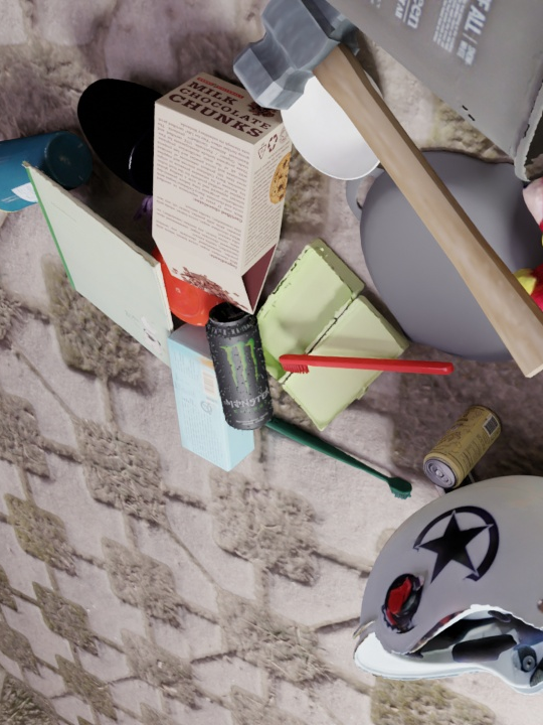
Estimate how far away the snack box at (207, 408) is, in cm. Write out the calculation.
Endpoints: (169, 336), (233, 469)
Real span: about 16.8 cm
Span in pixels = sqrt((233 - 169)^2 + (469 - 336)^2) = 148 px
Focal length: about 920 px
Depth = focal length * real span / span in pixels = 920 * 16.8 / 148 = 104.4 cm
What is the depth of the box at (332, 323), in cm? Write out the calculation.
Endpoints: (278, 283), (369, 387)
Real span: about 13.6 cm
Span in pixels = sqrt((369 - 278)^2 + (387 - 283)^2) = 138 px
Depth = focal length * real span / span in pixels = 920 * 13.6 / 138 = 90.7 cm
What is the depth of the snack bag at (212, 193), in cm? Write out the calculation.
Endpoints: (229, 83), (202, 289)
Real span: about 18.8 cm
Span in pixels = sqrt((229 - 202)^2 + (289 - 83)^2) = 208 px
Depth = focal length * real span / span in pixels = 920 * 18.8 / 208 = 83.2 cm
